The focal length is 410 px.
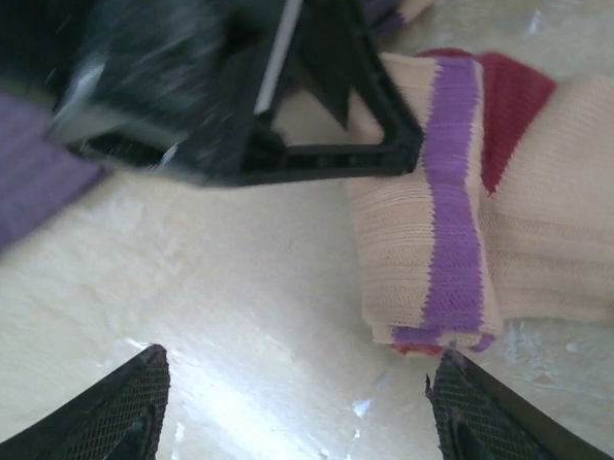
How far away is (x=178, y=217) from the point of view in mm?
183

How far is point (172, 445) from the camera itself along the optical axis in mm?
166

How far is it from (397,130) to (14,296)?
19.9cm

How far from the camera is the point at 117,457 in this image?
82 mm

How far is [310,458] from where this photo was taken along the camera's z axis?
0.500 ft

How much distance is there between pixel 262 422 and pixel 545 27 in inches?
7.46

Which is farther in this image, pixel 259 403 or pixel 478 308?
pixel 259 403

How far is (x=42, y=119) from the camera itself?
19.8 cm

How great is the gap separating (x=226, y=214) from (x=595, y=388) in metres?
0.150

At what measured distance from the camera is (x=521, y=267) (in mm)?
141

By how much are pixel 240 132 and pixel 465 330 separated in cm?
8.4

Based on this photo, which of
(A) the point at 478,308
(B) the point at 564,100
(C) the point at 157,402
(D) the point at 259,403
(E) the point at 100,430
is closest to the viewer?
(E) the point at 100,430

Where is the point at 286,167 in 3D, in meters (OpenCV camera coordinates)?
(-0.005, -0.014, 0.093)

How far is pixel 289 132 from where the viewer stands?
177 millimetres

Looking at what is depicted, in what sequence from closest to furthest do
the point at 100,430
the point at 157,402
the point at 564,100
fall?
the point at 100,430
the point at 157,402
the point at 564,100

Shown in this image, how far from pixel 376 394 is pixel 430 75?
11.3 centimetres

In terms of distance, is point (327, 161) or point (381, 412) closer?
point (327, 161)

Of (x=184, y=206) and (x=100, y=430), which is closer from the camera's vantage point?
(x=100, y=430)

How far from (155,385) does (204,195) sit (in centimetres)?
10.5

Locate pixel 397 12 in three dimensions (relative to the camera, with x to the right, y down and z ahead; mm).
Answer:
(35, -84, 158)

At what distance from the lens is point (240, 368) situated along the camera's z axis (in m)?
0.165

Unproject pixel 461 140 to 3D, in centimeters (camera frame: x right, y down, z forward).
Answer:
(4.9, -2.8, 13.0)

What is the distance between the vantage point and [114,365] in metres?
0.179
